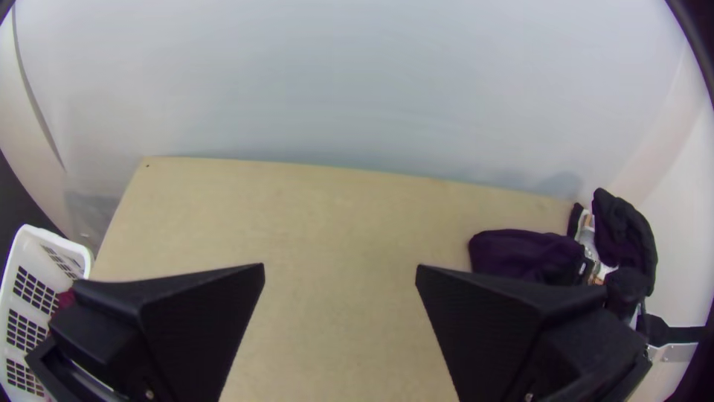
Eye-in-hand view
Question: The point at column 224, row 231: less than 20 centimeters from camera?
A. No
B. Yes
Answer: A

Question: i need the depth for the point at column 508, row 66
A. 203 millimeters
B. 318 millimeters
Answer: B

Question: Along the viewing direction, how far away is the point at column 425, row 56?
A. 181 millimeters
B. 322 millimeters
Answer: B

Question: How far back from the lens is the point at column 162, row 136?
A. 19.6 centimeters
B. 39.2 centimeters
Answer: B

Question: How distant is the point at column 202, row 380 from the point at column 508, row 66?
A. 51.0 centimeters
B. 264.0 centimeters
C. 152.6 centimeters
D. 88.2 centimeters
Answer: A

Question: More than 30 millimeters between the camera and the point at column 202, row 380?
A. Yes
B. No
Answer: A

